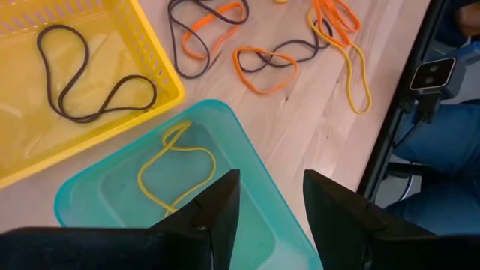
<question>In this photo, would you say the teal basket at pixel column 100, row 201 is down or up from the yellow basket at pixel column 42, row 139?</question>
<answer>down</answer>
<question>To be centred horizontally in the shot, must the teal basket at pixel column 100, row 201 move to the right or to the left?</question>
<answer>right</answer>
<question>Which direction, right or left, takes the gripper closer to the yellow basket at pixel column 42, row 139?</question>
<answer>left</answer>
